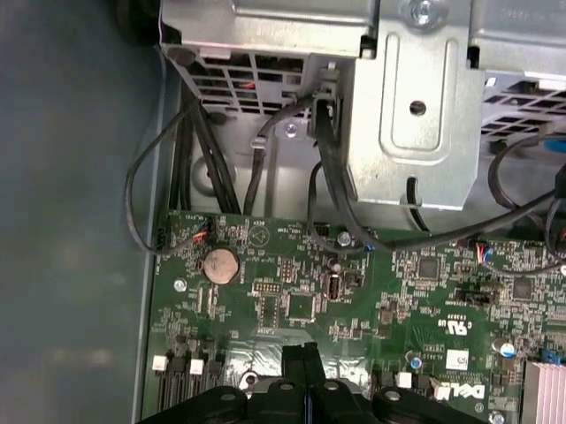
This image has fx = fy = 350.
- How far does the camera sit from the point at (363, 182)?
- about 127 millimetres
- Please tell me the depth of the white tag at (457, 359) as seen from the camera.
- about 208 millimetres
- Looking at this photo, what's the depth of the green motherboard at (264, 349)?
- about 207 millimetres
